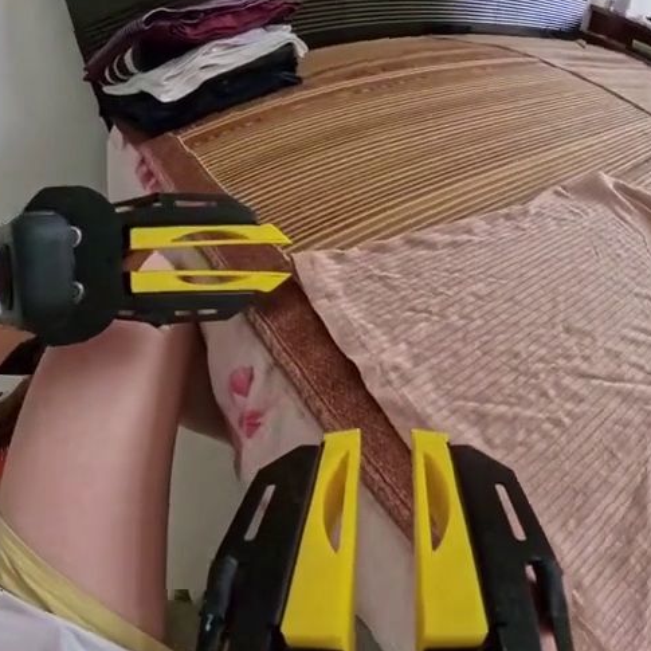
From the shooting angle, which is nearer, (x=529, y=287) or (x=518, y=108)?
(x=529, y=287)

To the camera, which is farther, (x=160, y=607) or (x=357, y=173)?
(x=357, y=173)

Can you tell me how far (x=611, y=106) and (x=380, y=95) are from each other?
1.873ft

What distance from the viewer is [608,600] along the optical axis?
0.541 ft

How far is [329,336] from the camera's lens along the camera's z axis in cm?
32.0

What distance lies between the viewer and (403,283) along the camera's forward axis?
34.8 cm

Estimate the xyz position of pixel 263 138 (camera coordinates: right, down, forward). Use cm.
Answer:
(-10.0, -28.5, 55.0)

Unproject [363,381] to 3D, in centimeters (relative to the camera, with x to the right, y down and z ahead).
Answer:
(2.9, 4.3, 29.1)

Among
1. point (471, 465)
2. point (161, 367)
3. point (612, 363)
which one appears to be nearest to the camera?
point (471, 465)

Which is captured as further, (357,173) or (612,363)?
(357,173)

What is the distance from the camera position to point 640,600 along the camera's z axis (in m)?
0.158

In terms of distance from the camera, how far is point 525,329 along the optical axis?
0.304m

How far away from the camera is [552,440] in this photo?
240 millimetres

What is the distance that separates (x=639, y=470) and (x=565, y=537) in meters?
0.092

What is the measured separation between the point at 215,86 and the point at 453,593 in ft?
2.573

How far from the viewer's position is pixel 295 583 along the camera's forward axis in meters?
0.061

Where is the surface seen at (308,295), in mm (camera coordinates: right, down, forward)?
(-16, -27, 344)

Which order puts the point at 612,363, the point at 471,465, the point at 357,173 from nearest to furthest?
1. the point at 471,465
2. the point at 612,363
3. the point at 357,173

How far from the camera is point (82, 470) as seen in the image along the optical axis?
0.937 feet

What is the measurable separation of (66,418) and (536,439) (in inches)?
15.85

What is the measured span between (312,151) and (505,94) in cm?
46.3

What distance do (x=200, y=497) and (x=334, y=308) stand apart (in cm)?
67.8

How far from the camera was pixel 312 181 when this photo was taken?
466 millimetres
